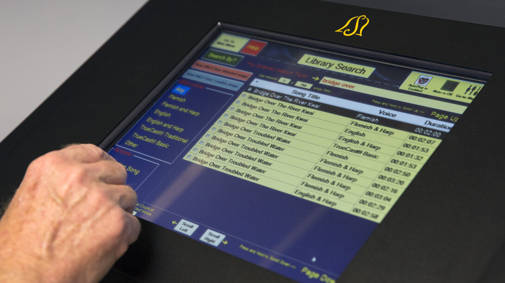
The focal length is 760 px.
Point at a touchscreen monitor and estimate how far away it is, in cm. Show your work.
Position in the image: (287, 147)
Opposite edges: (129, 174), (481, 89)
Apparent span = √((481 - 129)² + (174 - 89)²) = 362 px
True span ≈ 27.7 cm
Depth = focal length × true span / apparent span = 760 × 27.7 / 362 = 58.2 cm
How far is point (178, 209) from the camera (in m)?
0.58
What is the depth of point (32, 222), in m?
0.53
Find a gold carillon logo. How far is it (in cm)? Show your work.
Position in the image: (356, 27)
Opposite edges: (335, 32), (368, 18)
Apparent span = √((368 - 335)² + (32 - 18)²) = 36 px
True span ≈ 2.9 cm
Depth = focal length × true span / apparent span = 760 × 2.9 / 36 = 61.2 cm
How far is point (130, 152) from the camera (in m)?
0.63
